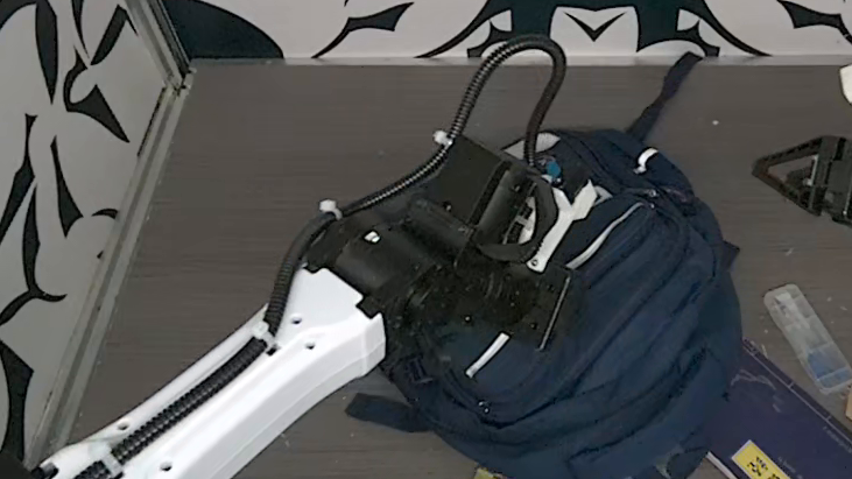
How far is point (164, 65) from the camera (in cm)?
125.6
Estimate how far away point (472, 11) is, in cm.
122.9
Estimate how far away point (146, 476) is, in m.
0.43
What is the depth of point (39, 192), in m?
0.97
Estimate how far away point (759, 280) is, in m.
1.00
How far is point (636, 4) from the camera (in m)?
1.23
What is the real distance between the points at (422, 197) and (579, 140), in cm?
47.4
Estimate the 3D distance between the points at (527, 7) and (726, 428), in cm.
61.7
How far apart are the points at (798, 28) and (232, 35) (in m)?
0.80
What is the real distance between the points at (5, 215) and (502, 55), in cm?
63.6
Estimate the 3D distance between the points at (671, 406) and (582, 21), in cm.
65.5
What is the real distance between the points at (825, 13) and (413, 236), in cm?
83.7
